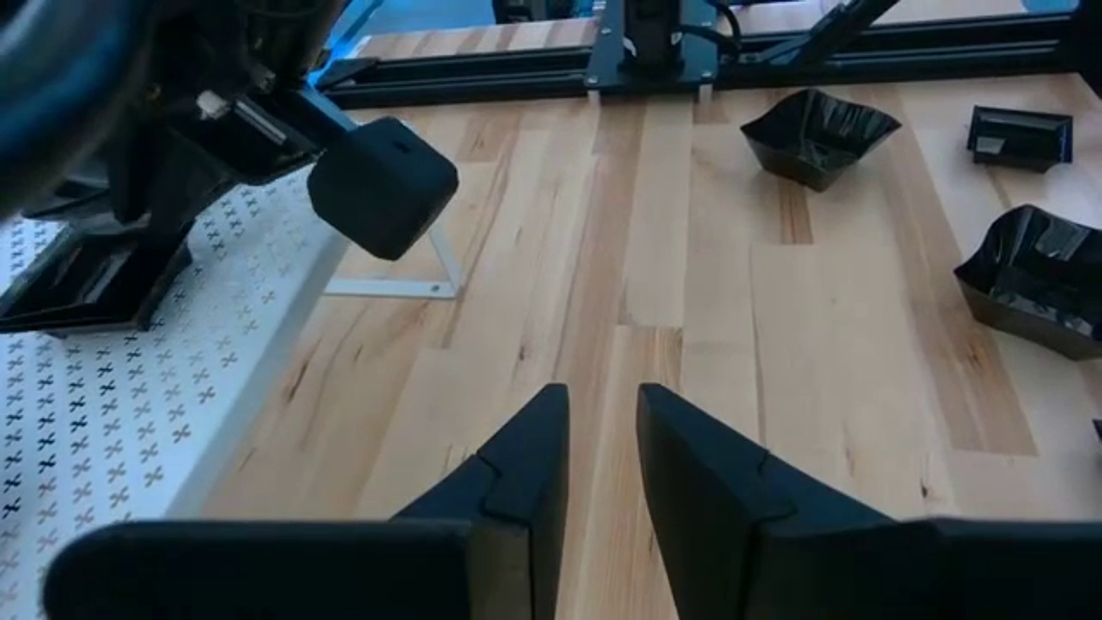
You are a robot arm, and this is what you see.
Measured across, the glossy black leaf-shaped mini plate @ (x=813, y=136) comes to 8.6cm.
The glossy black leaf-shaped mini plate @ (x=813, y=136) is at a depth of 45.3cm.
